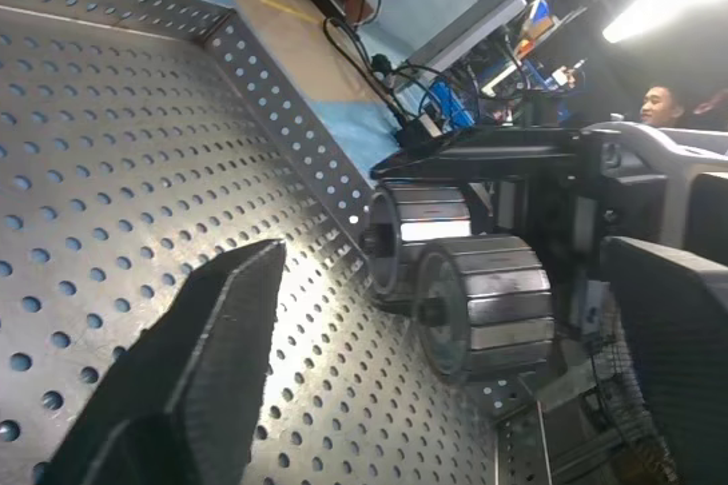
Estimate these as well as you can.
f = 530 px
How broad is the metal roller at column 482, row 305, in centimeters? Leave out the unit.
3.4
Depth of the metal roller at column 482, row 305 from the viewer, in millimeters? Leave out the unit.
116
